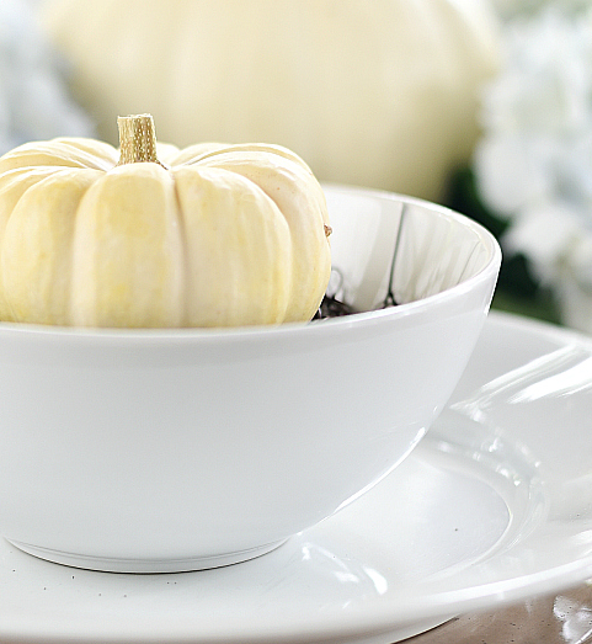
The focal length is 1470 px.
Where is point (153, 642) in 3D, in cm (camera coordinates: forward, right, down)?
(30, -3, 6)

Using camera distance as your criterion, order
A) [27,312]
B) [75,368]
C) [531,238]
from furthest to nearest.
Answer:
1. [531,238]
2. [27,312]
3. [75,368]

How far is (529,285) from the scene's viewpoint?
777 millimetres

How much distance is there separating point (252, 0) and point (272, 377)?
520 millimetres

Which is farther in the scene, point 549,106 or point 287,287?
point 549,106

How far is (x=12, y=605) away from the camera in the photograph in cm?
35

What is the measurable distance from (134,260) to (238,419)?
5 centimetres

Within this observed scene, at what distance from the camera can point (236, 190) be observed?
386mm

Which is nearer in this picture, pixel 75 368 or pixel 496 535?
pixel 75 368

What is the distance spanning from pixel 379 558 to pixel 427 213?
0.11 metres

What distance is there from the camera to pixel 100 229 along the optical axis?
0.37 meters

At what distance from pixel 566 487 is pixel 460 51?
501 millimetres

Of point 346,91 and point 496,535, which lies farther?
point 346,91

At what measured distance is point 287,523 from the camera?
1.21 feet

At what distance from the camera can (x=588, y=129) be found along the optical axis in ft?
2.51

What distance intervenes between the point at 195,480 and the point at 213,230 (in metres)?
0.07

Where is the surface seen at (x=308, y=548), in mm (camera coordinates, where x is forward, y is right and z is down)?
(394, 3, 60)

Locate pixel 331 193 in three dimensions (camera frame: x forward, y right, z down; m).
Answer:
(0.47, 0.01, -0.04)

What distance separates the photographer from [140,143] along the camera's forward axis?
1.36ft

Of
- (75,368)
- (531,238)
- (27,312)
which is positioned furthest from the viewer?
(531,238)

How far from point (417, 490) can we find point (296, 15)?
0.44m

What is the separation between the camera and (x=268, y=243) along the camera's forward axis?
1.26 feet

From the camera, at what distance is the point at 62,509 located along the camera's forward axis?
0.35 m
